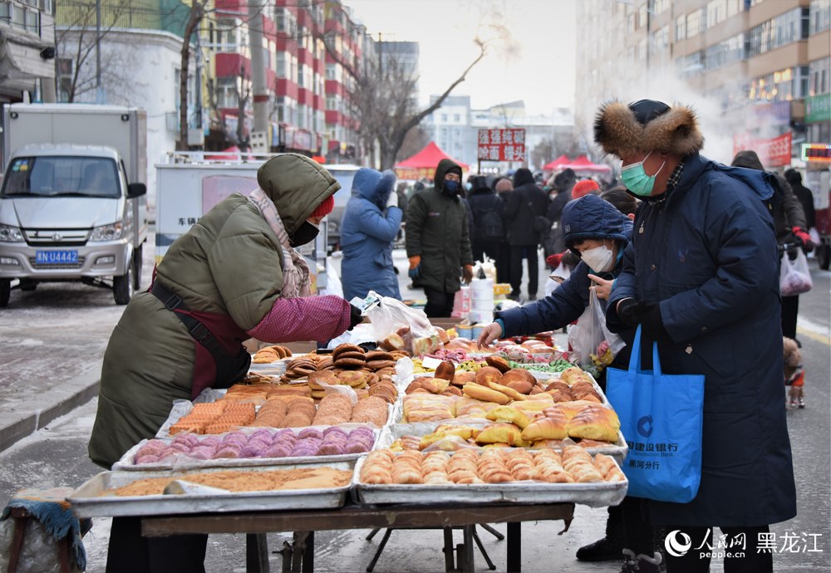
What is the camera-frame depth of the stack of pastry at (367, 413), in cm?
424.2
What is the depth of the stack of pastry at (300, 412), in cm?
421.9
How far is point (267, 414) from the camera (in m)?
4.14
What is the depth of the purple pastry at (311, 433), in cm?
388.5
